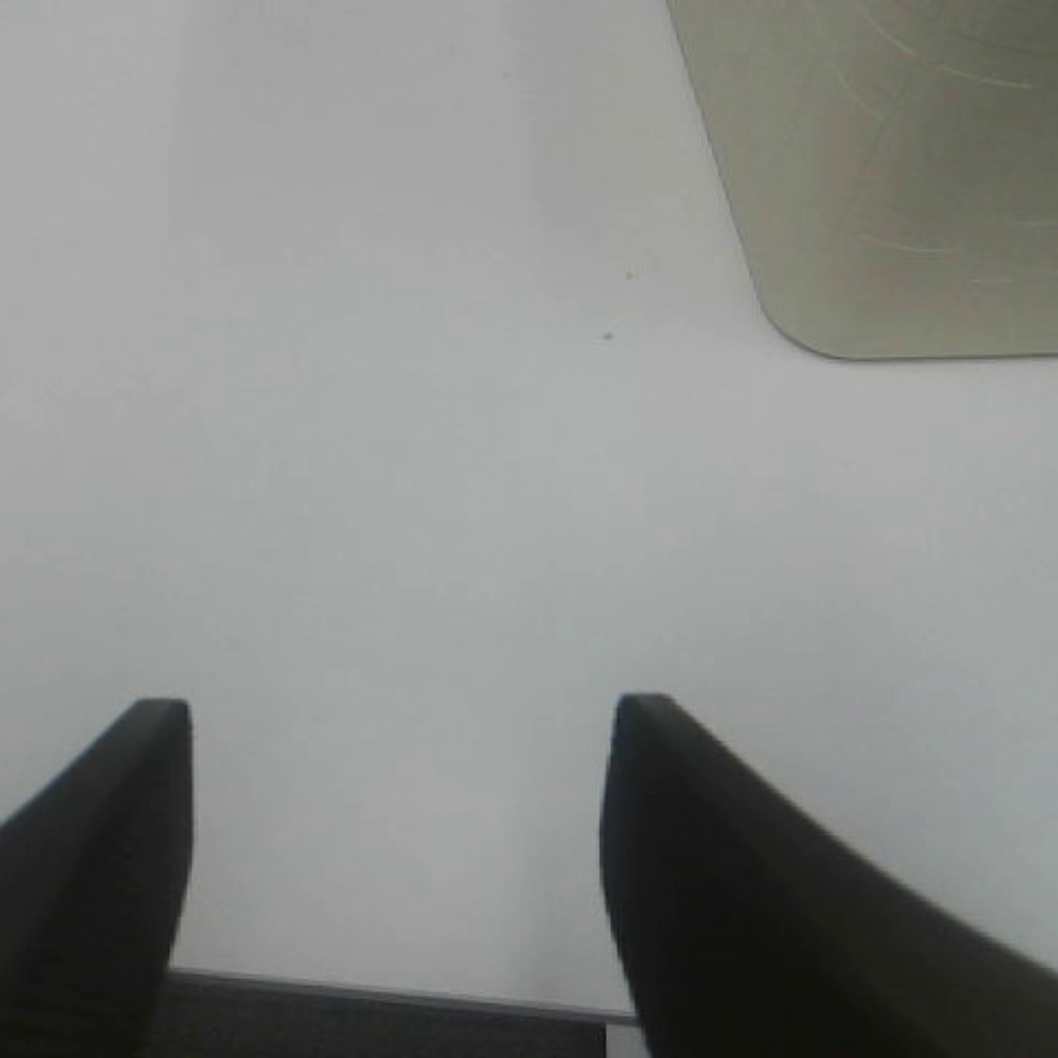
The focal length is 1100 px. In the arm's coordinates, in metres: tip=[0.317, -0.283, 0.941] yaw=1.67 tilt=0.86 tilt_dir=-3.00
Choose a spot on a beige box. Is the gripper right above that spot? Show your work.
Beige box: at (904, 179)
Going straight down, the gripper lands at: (411, 967)
Error right in the picture: about 0.153 m
Error up in the picture: about 0.216 m
Picture right, in the arm's axes = (cos(yaw), sin(yaw)) = (cos(1.67), sin(1.67)) = (-0.099, 0.995)
Picture up, in the arm's axes = (-sin(yaw), cos(yaw)) = (-0.995, -0.099)
Move = error right * picture right + error up * picture up = 0.153 * (-0.099, 0.995) + 0.216 * (-0.995, -0.099) = (-0.230, 0.131) m
New position = tip + move = (0.317, -0.283) + (-0.230, 0.131) = (0.087, -0.152) m
Distance to move = sqrt((-0.230)^2 + 0.131^2) = 0.265 m
Lined up (within 0.02 m)? 0.265 >= 0.02, so no
